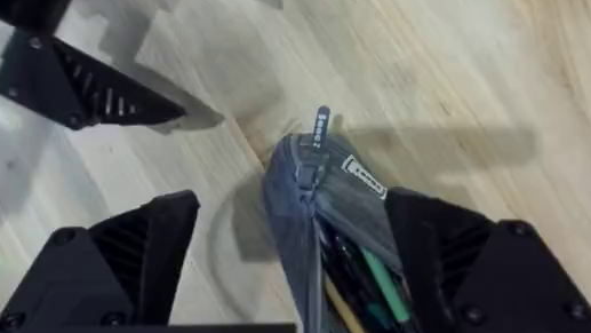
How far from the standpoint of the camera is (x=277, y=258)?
343 mm

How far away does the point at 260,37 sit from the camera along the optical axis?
0.341 metres

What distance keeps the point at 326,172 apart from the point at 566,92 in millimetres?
197

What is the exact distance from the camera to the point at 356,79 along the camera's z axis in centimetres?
33.2

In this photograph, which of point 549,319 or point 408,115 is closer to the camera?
point 549,319

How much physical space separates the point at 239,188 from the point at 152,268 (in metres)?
0.211

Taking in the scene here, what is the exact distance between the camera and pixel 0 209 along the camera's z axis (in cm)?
37.5

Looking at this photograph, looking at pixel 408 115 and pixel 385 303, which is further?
pixel 408 115

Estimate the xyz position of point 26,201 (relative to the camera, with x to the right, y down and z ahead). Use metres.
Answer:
(-0.242, 0.032, 0.372)

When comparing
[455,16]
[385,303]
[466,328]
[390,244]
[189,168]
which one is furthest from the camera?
[189,168]

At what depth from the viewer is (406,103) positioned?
0.327 m

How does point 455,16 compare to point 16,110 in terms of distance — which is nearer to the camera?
point 455,16

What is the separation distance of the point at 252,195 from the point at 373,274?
0.117 metres

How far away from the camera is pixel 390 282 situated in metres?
0.288

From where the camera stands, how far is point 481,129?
1.050 ft

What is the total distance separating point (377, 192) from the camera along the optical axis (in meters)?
0.287

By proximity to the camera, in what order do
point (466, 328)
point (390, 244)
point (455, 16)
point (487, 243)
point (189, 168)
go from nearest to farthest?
1. point (466, 328)
2. point (487, 243)
3. point (390, 244)
4. point (455, 16)
5. point (189, 168)

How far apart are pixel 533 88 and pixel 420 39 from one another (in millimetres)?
91

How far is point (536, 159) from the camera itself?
315 mm

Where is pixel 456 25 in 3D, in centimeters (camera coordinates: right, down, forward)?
(12.2, -10.7, 32.1)

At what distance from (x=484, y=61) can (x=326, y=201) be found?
0.176 m

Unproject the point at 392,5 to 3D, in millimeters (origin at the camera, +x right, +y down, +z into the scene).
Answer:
(75, -125, 327)

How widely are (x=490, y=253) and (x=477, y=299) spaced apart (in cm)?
2.1
